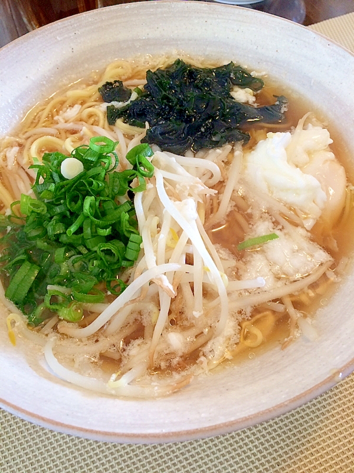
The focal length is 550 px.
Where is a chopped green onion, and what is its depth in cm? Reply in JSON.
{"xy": [256, 241], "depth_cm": 24.9}
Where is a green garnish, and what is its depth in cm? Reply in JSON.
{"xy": [196, 107], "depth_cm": 28.6}
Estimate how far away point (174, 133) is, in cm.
27.8
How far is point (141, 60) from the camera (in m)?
0.319
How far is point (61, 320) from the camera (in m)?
0.232
